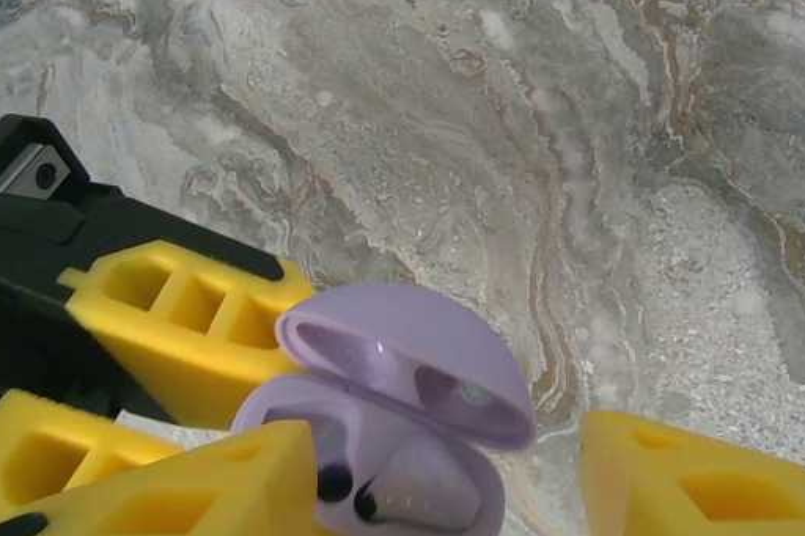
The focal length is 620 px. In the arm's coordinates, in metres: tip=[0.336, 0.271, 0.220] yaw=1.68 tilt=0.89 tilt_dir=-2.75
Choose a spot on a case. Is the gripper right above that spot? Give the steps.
Case: at (408, 464)
Spot straight below the gripper: (466, 445)
Offset right in the picture ≈ -0.008 m
Offset up in the picture ≈ -0.002 m
Picture right, in the arm's axes = (cos(yaw), sin(yaw)) = (cos(1.68), sin(1.68)) = (-0.109, 0.994)
Picture up, in the arm's axes = (-sin(yaw), cos(yaw)) = (-0.994, -0.109)
Move = offset right × picture right + offset up × picture up = -0.008 × (-0.109, 0.994) + (-0.002) × (-0.994, -0.109) = (0.003, -0.008) m
Target = tip + move = (0.336, 0.271) + (0.003, -0.008) = (0.339, 0.263) m
Distance to move = √(0.003² + (-0.008)²) = 0.009 m
Lined up (within 0.02 m)? 0.009 < 0.02, so yes
